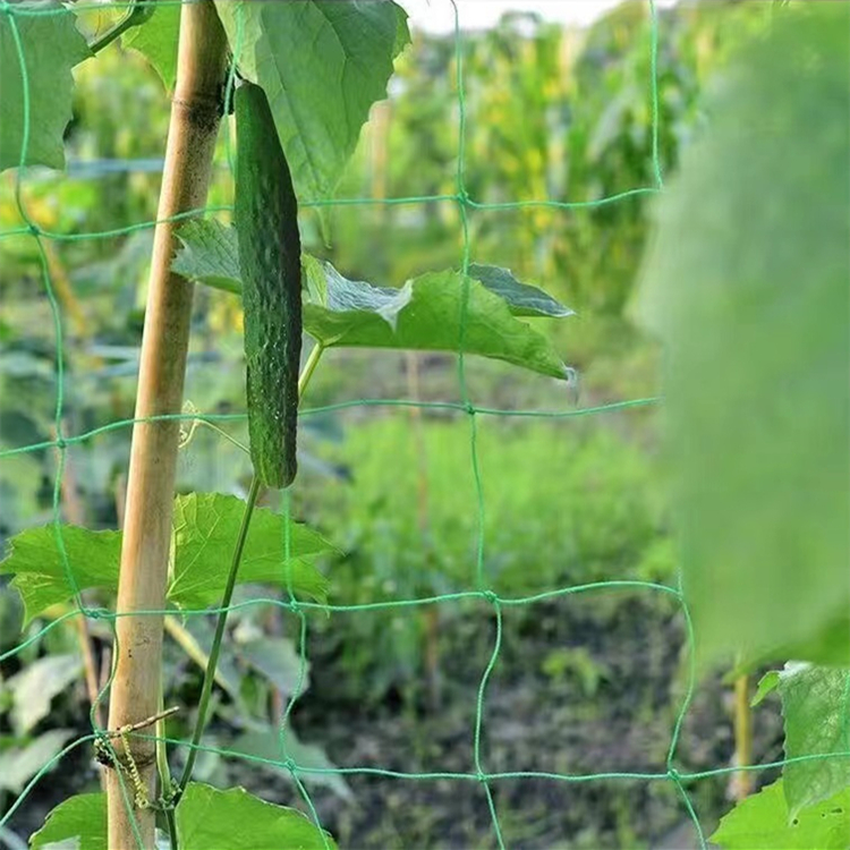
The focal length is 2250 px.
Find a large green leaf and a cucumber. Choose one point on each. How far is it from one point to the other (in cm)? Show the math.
Large green leaf: pixel (399, 309), depth ≈ 110.0 cm
Cucumber: pixel (268, 286), depth ≈ 109.6 cm
Offset in the image plane ≈ 6.5 cm
Depth offset = 110.0 - 109.6 = 0.4 cm
Straight-line distance = sqrt(offset in the image plane^2 + depth offset^2) = sqrt(6.5^2 + 0.4^2) = 6.5 cm
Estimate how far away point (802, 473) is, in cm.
73.8
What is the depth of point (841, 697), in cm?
132.9
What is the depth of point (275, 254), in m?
1.091
